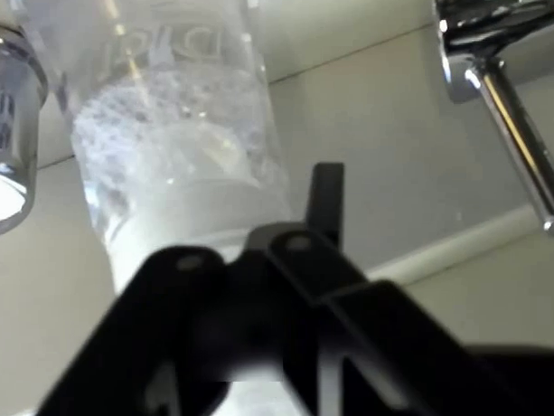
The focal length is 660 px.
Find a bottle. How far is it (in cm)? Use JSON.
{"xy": [163, 75], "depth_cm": 18.3}
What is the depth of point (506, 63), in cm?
20.2
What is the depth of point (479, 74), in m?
0.20
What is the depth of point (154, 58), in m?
0.19
